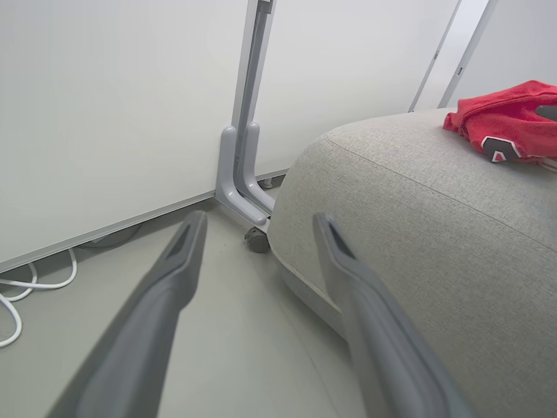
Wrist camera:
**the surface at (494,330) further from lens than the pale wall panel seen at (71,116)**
No.

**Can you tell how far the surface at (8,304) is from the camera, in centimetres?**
43.6 centimetres.

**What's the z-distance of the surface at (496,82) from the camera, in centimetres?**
114.4 centimetres.

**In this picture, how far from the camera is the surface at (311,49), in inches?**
27.4 inches.

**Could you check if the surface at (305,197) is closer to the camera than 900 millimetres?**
Yes.

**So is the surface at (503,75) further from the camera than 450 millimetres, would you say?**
Yes.

